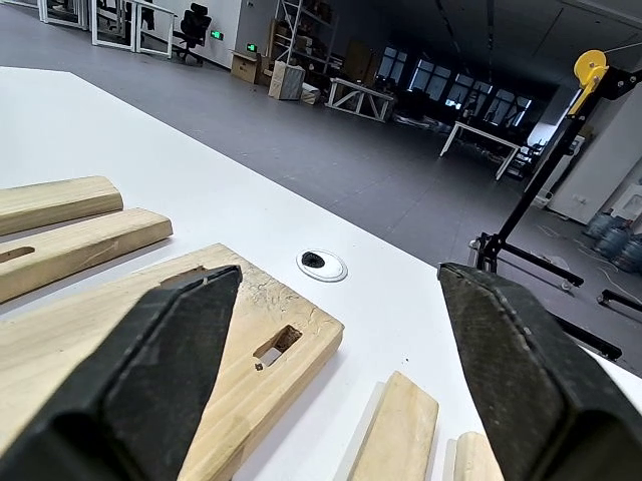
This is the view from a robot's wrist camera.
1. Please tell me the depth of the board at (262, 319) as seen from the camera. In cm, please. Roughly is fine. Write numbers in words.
twenty-two centimetres
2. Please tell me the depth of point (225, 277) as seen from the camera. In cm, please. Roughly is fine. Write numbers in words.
nine centimetres
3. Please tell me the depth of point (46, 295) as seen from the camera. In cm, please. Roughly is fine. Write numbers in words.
twenty-one centimetres
